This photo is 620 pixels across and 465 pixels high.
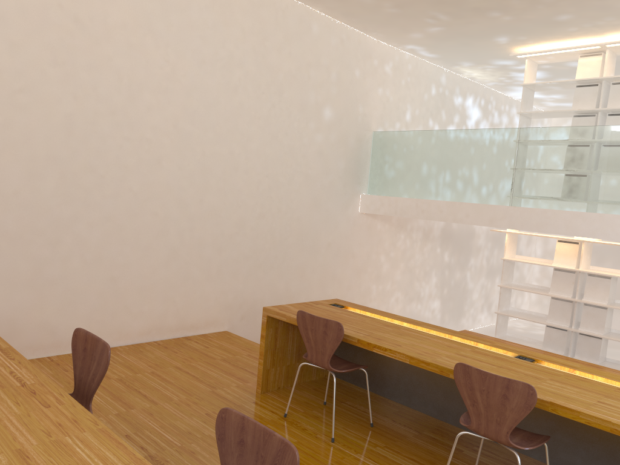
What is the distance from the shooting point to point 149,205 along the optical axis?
180 inches

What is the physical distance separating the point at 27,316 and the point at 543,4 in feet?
16.7

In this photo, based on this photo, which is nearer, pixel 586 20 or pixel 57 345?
pixel 57 345

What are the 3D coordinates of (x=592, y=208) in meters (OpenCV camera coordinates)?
(2.50, -0.21, 4.76)

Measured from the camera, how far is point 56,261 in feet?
13.4

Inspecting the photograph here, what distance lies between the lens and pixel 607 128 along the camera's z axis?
4.68 m

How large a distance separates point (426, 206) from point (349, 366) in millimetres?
2941

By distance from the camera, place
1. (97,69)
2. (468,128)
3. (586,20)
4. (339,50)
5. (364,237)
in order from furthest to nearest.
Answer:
(468,128) > (364,237) > (339,50) > (586,20) > (97,69)

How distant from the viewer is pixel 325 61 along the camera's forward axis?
19.1ft

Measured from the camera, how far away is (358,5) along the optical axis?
215 inches

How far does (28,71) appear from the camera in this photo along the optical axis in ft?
12.5

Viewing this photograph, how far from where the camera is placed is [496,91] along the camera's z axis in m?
8.55

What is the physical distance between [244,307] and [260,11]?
2.90m

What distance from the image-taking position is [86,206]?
165 inches

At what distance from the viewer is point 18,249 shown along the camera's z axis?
3881 mm

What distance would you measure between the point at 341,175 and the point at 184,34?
94.2 inches

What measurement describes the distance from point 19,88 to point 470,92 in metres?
6.22

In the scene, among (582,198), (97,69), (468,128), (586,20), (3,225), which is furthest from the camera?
(468,128)

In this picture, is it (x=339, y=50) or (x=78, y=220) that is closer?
(x=78, y=220)

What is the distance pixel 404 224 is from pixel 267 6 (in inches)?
131

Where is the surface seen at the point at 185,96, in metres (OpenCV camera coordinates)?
(-1.09, -1.19, 4.69)

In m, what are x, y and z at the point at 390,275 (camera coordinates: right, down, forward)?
(1.06, 0.57, 7.11)

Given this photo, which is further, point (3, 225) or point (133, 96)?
point (133, 96)
